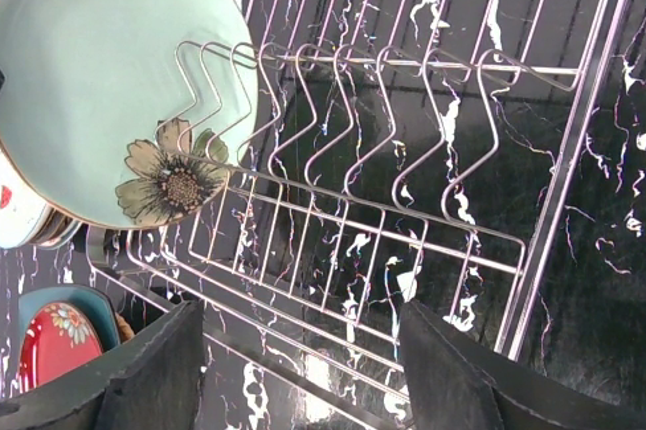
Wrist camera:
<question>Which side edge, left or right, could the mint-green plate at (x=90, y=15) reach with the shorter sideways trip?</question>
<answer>left</answer>
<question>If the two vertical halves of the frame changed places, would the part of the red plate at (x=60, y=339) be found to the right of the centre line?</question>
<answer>yes</answer>
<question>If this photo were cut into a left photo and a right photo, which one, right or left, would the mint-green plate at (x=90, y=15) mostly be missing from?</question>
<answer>right</answer>
